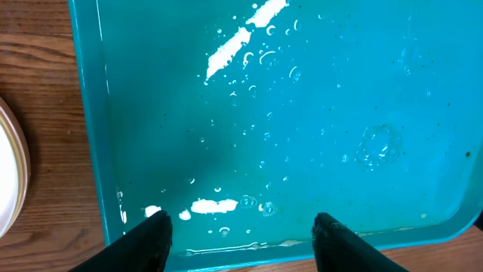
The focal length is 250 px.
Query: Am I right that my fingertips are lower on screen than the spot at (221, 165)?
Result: yes
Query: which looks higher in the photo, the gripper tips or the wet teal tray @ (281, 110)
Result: the wet teal tray @ (281, 110)
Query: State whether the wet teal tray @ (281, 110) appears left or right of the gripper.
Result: right
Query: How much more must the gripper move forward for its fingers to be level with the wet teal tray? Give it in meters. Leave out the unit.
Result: 0.136
